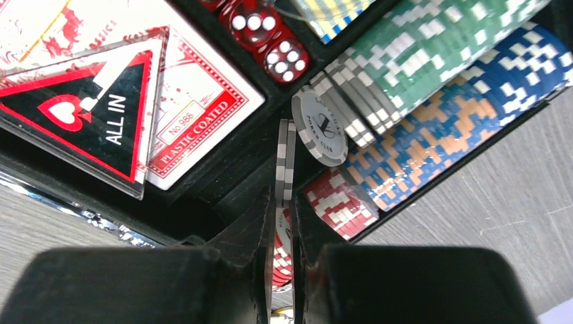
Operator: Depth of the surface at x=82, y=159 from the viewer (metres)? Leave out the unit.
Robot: 0.122
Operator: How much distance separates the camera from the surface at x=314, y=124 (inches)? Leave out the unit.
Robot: 5.2
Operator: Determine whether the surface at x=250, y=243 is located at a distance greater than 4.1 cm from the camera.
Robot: yes
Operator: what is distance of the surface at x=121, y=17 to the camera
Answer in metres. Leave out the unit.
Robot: 0.102
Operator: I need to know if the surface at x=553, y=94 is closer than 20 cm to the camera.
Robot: yes
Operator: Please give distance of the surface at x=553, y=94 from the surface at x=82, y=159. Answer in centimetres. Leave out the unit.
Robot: 21.3
